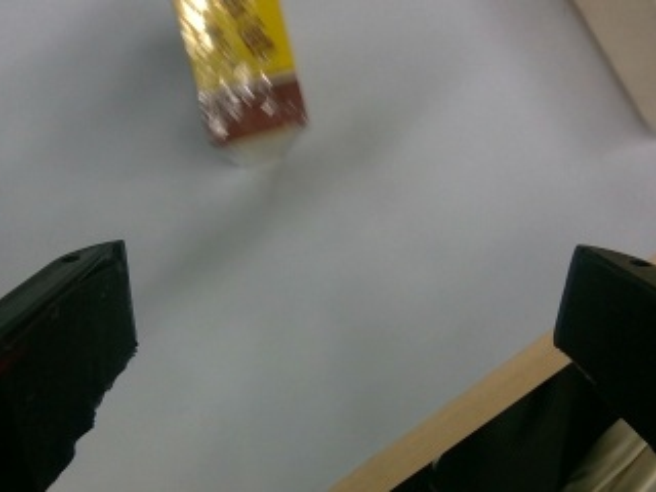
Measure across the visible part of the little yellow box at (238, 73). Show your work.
True span ≈ 2.2 cm
Endpoints: (194, 84), (294, 61)
Span in pixels = √((294 - 194)² + (84 - 61)²) = 103 px
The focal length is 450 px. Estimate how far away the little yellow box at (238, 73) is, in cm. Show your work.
Depth = focal length × true span / span in pixels = 450 × 2.2 / 103 = 9.6 cm
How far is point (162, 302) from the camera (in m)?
0.228
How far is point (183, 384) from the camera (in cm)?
23.5
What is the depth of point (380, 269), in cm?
23.1
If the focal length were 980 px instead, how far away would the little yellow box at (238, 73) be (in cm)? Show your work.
Depth = focal length × true span / span in pixels = 980 × 2.2 / 103 = 20.9 cm
